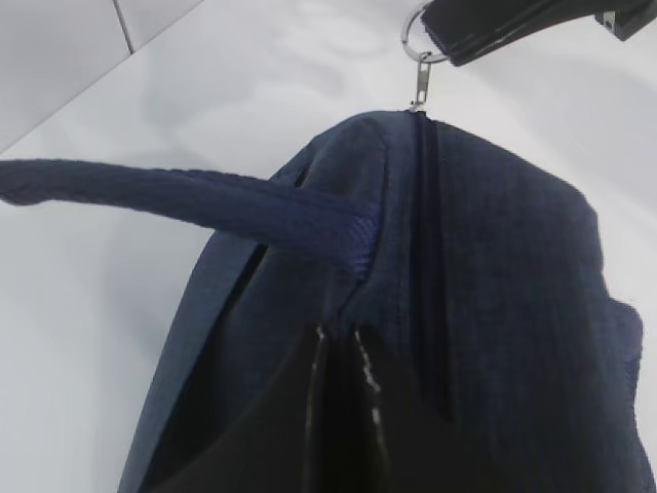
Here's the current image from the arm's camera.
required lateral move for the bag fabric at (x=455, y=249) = right
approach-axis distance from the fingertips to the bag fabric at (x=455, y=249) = 2.3 cm
